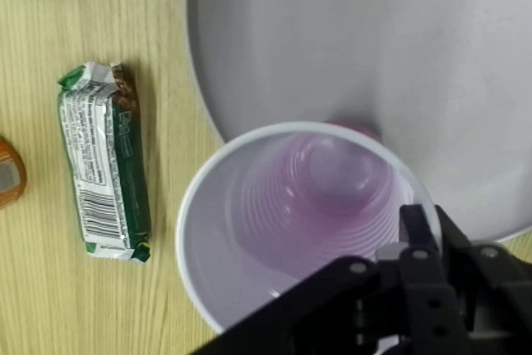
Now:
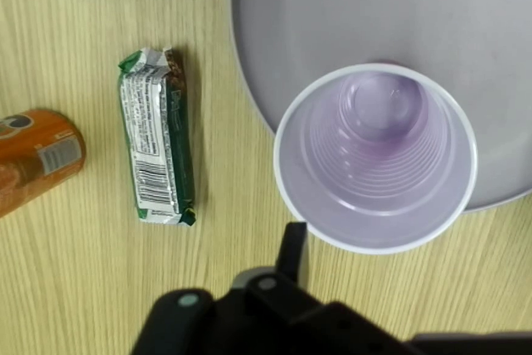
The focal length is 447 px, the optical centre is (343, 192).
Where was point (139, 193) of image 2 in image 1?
[85, 226]
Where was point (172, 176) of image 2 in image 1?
[121, 207]
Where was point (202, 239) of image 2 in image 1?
[160, 275]
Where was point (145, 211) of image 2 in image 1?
[93, 245]
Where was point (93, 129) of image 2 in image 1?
[33, 151]
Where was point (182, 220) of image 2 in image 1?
[134, 255]
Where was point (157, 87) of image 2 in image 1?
[102, 108]
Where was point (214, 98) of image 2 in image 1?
[171, 120]
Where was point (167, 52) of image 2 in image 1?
[115, 68]
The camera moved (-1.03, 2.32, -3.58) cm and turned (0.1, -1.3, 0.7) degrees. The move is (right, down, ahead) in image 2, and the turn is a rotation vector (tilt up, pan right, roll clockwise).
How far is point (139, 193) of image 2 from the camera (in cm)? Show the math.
In image 1: (85, 226)
Lens distortion: small
With the camera's turn undone = (85, 226) rotated by (-0.1, 1.3, -0.7) degrees = (99, 229)
Parallax in x = 99 − 139 = -40 px
Pixels from centre = 99 − 343 = -244 px
Depth = (focal length × move right − pixels from centre × move ahead) / parallax = (447 × (-1.03) − (-244) × (-3.58)) / (-40) = (-460.41 − 873.52) / (-40) = -1333.93 / (-40) = 33.3 cm
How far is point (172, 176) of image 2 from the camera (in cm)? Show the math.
In image 1: (121, 207)
Lens distortion: small
With the camera's turn undone = (121, 207) rotated by (-0.1, 1.3, -0.7) degrees = (134, 210)
Parallax in x = 134 − 172 = -38 px
Pixels from centre = 134 − 343 = -209 px
Depth = (focal length × move right − pixels from centre × move ahead) / parallax = (447 × (-1.03) − (-209) × (-3.58)) / (-38) = (-460.41 − 748.22) / (-38) = -1208.63 / (-38) = 31.8 cm
